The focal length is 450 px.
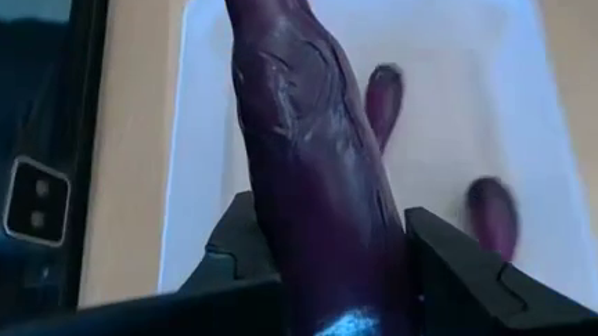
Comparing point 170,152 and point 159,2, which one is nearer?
point 170,152

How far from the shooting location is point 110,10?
345mm

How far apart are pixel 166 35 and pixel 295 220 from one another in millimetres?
285

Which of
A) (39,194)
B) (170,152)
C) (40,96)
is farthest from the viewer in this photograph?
(40,96)

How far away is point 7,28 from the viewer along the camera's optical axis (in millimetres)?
347

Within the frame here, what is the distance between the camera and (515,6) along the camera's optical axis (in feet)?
0.81

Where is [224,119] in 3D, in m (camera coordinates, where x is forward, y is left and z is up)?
(0.298, 0.048, 0.032)

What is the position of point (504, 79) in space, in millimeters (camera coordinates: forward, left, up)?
(284, -133, 57)

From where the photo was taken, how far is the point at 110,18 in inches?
13.46

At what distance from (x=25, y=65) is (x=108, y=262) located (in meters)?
0.16

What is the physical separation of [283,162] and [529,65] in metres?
0.26

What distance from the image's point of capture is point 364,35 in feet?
0.97

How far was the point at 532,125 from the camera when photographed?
0.27m

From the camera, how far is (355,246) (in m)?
0.08

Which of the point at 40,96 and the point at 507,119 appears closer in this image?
the point at 507,119

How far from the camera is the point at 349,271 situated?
8.4cm

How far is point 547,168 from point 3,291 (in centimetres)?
32.9

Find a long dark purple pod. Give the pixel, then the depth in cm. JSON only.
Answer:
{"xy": [303, 143], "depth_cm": 8.2}
